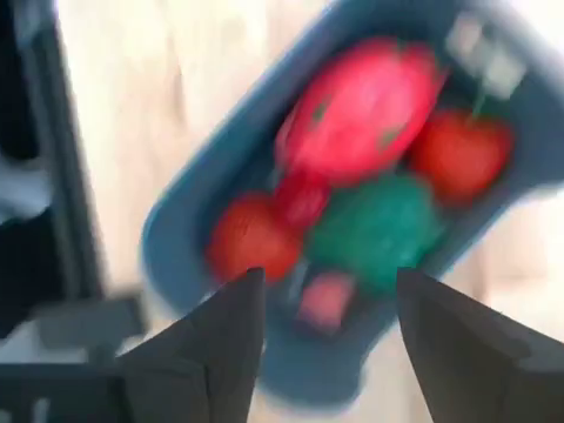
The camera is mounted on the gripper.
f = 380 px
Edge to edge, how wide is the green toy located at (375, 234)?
4.7 cm

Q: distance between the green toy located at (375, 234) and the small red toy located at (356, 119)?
4.9 cm

